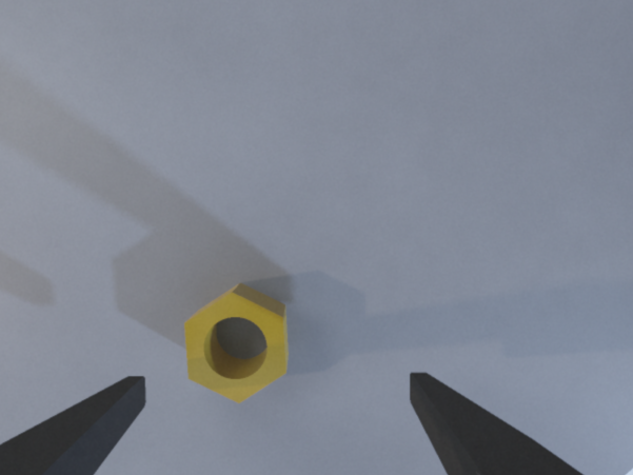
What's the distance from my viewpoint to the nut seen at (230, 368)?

15.2cm.

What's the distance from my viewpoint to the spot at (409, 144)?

16.1cm.

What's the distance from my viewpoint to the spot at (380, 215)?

16.2cm.

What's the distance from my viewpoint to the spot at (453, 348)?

16.7cm.

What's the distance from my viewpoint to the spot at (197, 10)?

15.4cm.

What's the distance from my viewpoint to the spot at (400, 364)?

16.7cm.

